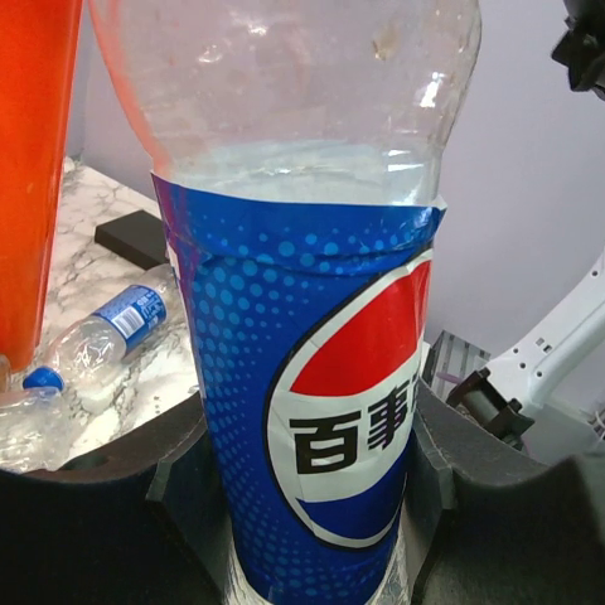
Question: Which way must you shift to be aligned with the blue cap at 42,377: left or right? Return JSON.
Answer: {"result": "left"}

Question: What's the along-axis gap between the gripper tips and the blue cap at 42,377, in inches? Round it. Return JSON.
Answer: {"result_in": 6}

